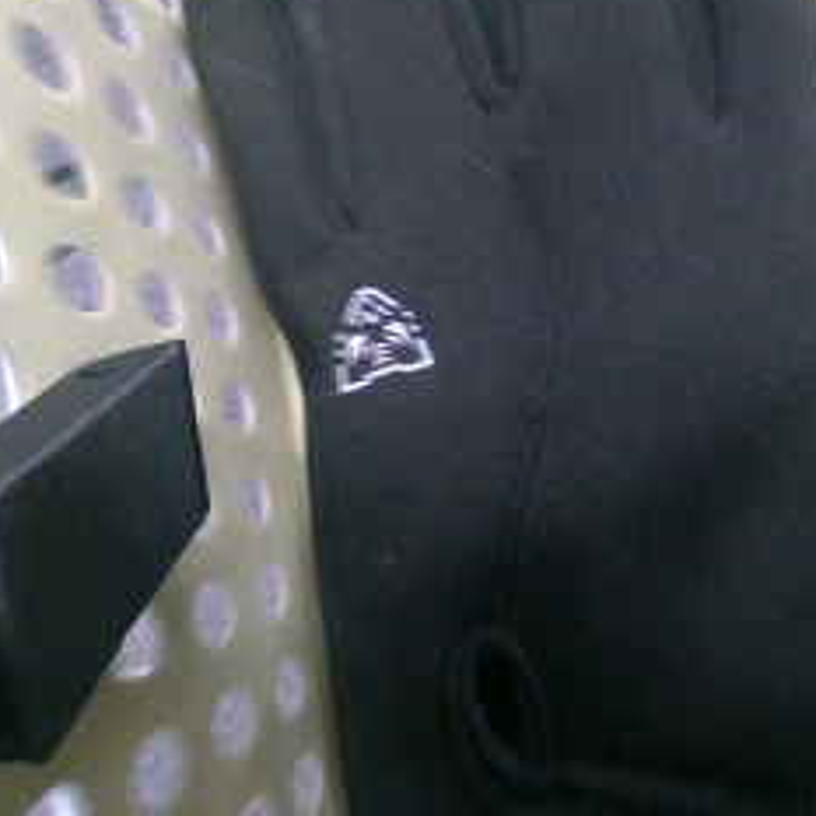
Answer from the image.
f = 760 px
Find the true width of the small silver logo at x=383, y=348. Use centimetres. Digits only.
1.2

